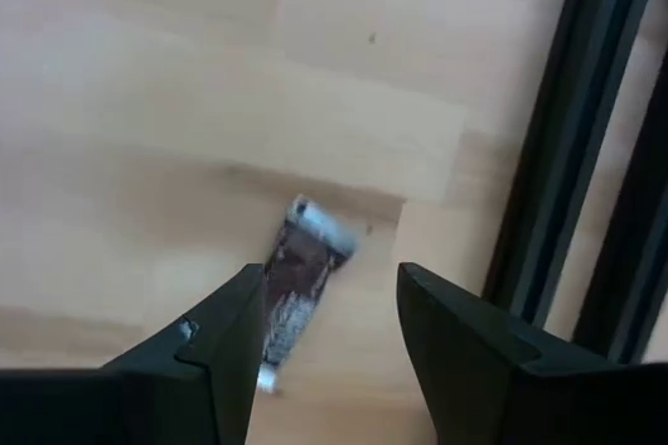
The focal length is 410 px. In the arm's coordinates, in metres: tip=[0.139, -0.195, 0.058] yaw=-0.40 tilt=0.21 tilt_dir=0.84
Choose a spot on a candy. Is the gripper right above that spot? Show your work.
Candy: pixel (295, 284)
Where the gripper would land: (316, 235)
Offset right in the picture: about -0.009 m
Offset up in the picture: about -0.020 m
Picture right, in the arm's axes = (cos(yaw), sin(yaw)) = (cos(-0.40), sin(-0.40)) = (0.921, -0.389)
Picture up, in the arm's axes = (-sin(yaw), cos(yaw)) = (0.389, 0.921)
Move = offset right * picture right + offset up * picture up = -0.009 * (0.921, -0.389) + (-0.020) * (0.389, 0.921) = (-0.016, -0.015) m
New position = tip + move = (0.139, -0.195) + (-0.016, -0.015) = (0.123, -0.210) m
Length of the move = sqrt((-0.016)^2 + (-0.015)^2) = 0.022 m
Lined up (within 0.02 m)? 0.022 >= 0.02, so no
